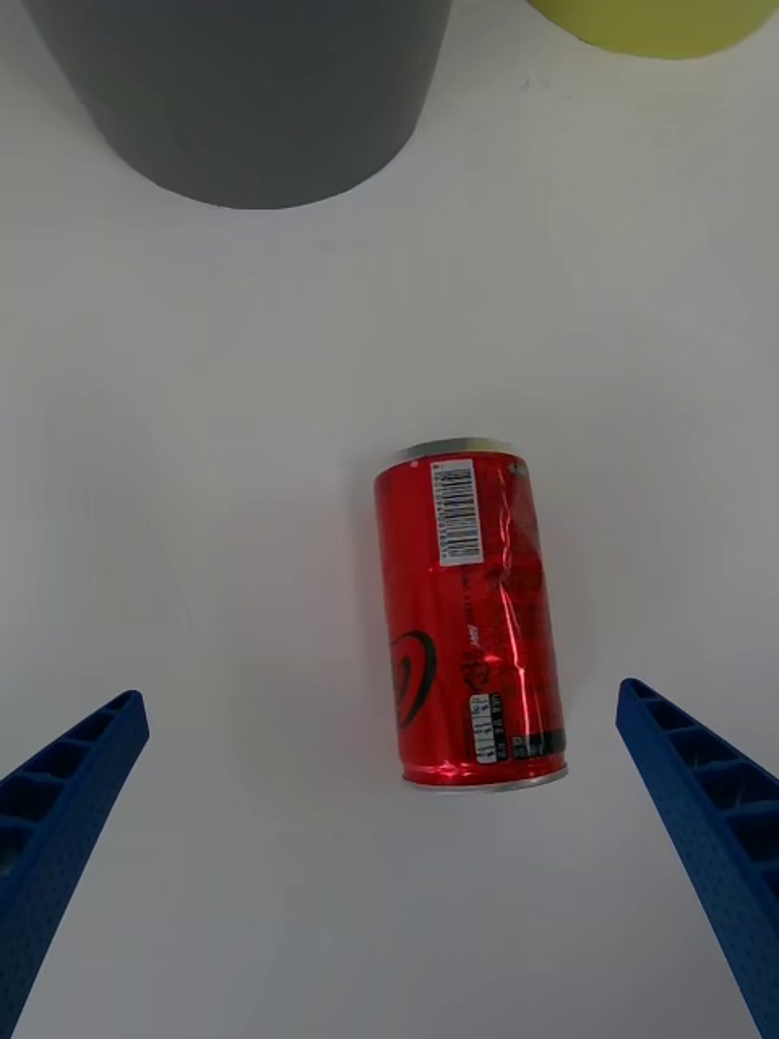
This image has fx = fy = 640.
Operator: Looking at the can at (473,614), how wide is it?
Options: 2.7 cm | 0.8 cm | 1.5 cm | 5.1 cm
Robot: 5.1 cm
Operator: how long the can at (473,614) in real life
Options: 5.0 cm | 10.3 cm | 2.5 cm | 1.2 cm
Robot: 10.3 cm
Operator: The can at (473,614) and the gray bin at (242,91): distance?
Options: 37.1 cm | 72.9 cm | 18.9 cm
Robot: 18.9 cm
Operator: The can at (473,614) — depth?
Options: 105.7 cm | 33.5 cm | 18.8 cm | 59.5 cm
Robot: 18.8 cm
